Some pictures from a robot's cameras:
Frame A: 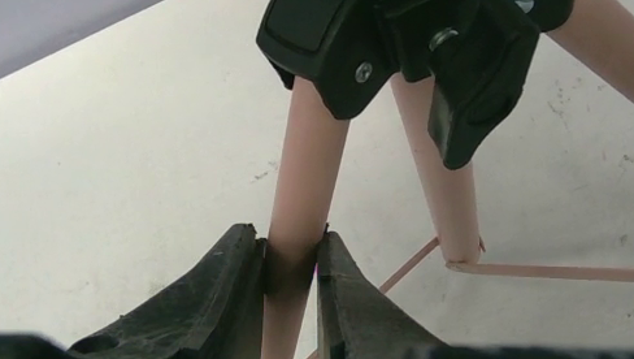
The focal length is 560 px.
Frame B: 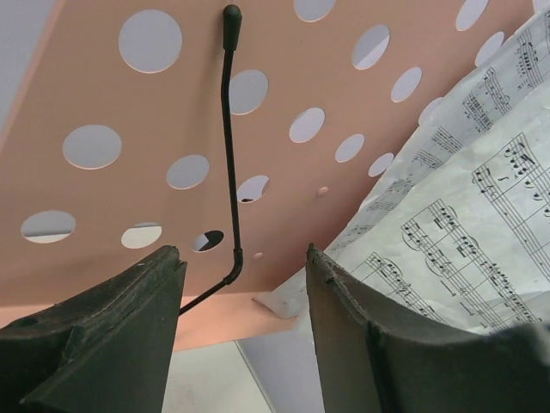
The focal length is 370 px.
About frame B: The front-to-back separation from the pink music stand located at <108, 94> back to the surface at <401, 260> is 7.3 centimeters.
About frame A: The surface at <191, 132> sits 42.2 centimeters from the camera.
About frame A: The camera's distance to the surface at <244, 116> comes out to 41.3 centimeters.
